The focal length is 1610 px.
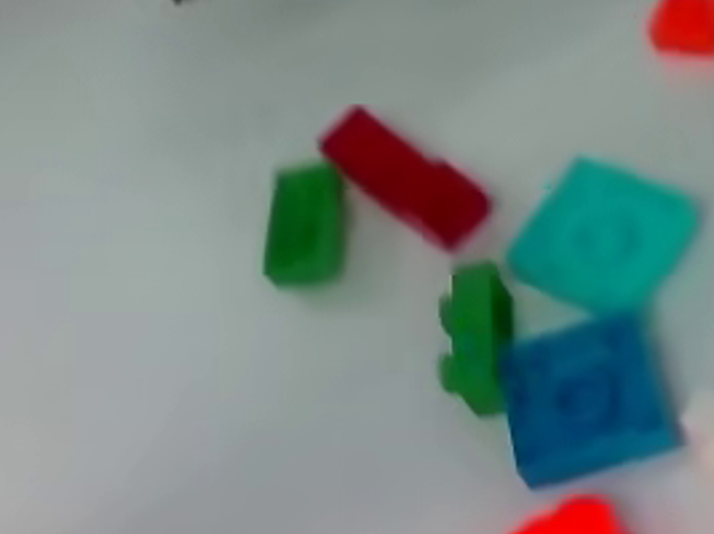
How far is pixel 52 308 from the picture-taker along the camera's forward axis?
447mm

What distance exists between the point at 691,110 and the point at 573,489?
0.105 metres

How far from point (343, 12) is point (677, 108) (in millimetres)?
117

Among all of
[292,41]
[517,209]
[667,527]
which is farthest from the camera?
[292,41]

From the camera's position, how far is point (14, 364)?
43.9 centimetres

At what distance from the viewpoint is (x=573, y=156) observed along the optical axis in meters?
0.401

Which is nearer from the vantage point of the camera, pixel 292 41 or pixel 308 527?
pixel 308 527

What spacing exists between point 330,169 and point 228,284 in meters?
0.041

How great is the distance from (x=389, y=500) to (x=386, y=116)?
119mm

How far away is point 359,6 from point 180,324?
0.369 ft

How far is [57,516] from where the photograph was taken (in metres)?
0.401

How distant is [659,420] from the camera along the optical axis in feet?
1.098

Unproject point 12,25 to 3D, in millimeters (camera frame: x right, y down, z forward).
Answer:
(-114, -80, 537)

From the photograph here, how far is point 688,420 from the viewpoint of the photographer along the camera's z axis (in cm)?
34.1

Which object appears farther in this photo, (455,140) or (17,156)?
(17,156)

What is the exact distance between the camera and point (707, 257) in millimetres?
366

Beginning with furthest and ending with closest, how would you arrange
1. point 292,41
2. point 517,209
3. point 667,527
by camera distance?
point 292,41, point 517,209, point 667,527

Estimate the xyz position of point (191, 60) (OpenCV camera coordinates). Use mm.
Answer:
(-50, -63, 488)

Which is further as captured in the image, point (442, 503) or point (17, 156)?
point (17, 156)

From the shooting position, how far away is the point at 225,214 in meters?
0.440

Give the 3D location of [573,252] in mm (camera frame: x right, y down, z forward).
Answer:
(50, -3, 372)

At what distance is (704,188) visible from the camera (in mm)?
378

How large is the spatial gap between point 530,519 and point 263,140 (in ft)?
0.498
